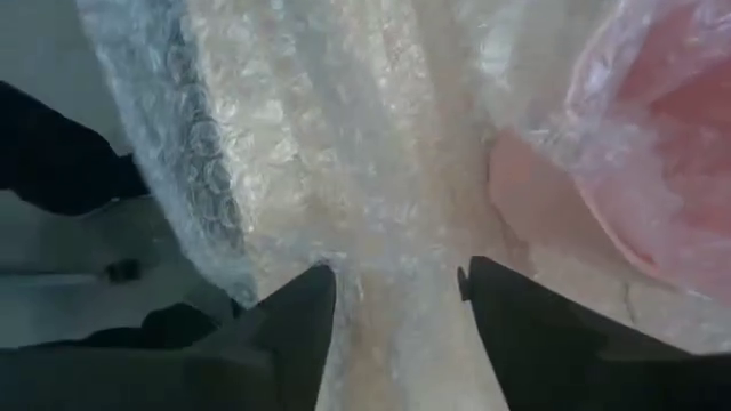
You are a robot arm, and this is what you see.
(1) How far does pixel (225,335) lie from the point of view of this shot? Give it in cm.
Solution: 6.2 centimeters.
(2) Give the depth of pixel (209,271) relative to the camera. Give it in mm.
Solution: 168 millimeters.
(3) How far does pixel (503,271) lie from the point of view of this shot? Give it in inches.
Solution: 3.6 inches.
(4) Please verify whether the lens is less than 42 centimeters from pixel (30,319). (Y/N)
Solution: N.
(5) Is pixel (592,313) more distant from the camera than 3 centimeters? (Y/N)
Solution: Y.
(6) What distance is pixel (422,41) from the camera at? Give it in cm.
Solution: 18.7 centimeters.
